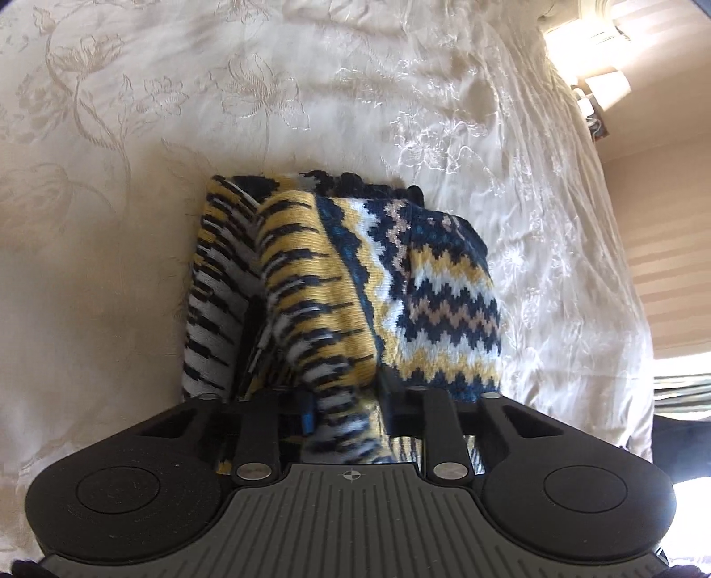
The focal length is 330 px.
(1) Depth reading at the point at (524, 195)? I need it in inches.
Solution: 16.2 inches
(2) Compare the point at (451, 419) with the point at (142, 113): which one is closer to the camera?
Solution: The point at (451, 419)
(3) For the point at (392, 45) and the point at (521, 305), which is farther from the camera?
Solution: The point at (521, 305)
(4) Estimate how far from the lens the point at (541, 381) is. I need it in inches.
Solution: 14.3 inches
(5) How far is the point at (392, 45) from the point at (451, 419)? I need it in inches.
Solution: 14.5 inches
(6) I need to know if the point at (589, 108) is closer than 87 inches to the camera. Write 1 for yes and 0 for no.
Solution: 1
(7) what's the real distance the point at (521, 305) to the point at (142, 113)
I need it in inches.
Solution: 15.5 inches
